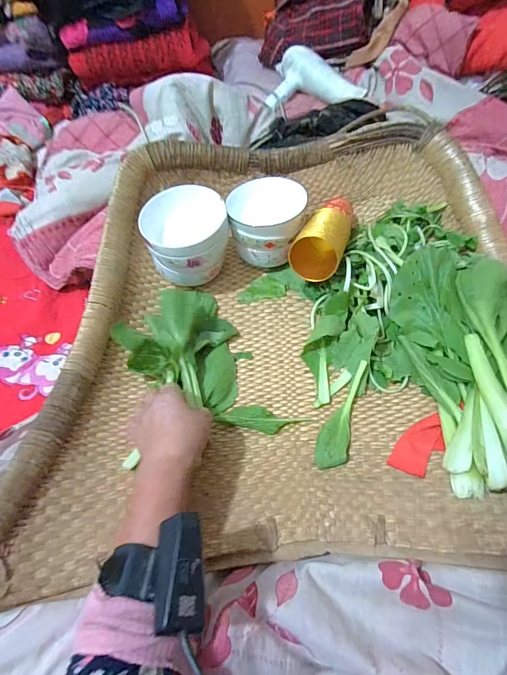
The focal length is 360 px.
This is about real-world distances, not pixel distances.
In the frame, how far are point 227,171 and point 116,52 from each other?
0.590 meters

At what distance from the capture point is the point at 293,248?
53.8cm

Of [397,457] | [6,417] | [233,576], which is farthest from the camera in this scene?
[6,417]

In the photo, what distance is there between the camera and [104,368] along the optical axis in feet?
1.600

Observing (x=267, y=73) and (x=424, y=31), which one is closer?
(x=424, y=31)

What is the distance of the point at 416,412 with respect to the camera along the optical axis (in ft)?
1.517

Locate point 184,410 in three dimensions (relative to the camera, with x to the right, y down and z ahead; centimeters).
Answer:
(-7.2, 7.7, 38.1)

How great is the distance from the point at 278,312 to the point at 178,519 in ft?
1.225

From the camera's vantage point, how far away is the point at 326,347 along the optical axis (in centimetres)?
52.1

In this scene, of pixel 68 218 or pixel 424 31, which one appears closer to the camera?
pixel 68 218

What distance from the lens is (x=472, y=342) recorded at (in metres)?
0.436

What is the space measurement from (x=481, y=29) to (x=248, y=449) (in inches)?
39.56

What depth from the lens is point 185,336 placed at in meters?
0.495

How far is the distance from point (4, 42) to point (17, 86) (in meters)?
0.089

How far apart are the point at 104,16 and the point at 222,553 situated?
3.811ft

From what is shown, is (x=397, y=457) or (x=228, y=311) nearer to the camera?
(x=397, y=457)

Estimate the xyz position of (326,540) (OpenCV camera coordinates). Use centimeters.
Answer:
(7.2, 20.0, 35.8)

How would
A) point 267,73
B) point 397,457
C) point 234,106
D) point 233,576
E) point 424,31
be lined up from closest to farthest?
point 233,576 → point 397,457 → point 234,106 → point 424,31 → point 267,73

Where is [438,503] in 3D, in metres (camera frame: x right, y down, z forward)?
(0.189, 0.170, 0.372)

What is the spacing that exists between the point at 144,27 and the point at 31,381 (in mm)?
890

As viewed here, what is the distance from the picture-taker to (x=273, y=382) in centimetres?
50.8

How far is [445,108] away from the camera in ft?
2.778

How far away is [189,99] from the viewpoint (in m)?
0.724
